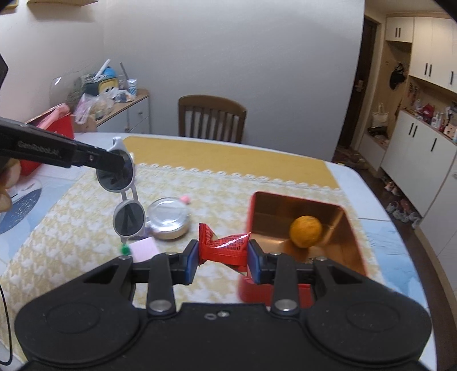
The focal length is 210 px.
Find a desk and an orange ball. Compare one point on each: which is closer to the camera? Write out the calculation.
Desk: pixel (357, 183), depth ≈ 57.4 cm
Orange ball: pixel (306, 231), depth ≈ 31.8 cm
Compare the depths: 31.8 < 57.4
Closer: orange ball
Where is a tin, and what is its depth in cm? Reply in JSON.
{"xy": [168, 218], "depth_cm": 34.1}
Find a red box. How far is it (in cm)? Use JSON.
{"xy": [354, 243], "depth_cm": 29.8}
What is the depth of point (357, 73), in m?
2.193
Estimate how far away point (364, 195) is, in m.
0.520
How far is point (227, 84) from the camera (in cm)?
115.7
